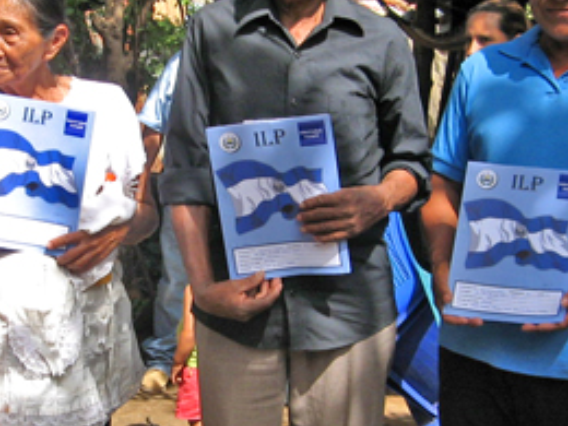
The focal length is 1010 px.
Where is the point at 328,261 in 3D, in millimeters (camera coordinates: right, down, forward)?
(111, 121, 2570)

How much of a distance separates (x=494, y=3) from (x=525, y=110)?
215 centimetres

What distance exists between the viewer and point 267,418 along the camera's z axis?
8.78 ft

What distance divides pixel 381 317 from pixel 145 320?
191 inches

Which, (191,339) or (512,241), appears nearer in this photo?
(512,241)

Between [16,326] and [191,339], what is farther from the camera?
[191,339]

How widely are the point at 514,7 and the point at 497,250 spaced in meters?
2.29

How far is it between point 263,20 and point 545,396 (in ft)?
3.85

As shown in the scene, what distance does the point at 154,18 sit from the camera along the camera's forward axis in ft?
33.6

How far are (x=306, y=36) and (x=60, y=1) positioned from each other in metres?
0.74

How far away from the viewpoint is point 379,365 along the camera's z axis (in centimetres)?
269

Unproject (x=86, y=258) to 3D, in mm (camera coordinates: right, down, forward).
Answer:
(-553, 129, 2800)

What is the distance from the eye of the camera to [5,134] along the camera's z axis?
2.69 m

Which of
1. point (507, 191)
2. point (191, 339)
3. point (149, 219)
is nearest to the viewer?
point (507, 191)

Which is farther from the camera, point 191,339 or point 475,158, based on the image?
point 191,339

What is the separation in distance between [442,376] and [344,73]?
0.85m

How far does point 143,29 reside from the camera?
30.9 feet

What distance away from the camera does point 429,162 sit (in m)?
2.74

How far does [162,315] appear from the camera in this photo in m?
6.02

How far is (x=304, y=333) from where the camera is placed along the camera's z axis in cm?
260

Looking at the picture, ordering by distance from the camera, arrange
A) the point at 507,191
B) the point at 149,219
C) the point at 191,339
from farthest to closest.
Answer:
the point at 191,339, the point at 149,219, the point at 507,191

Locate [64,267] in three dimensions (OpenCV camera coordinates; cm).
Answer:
(-61, 15, 279)

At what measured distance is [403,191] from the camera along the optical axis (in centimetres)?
262
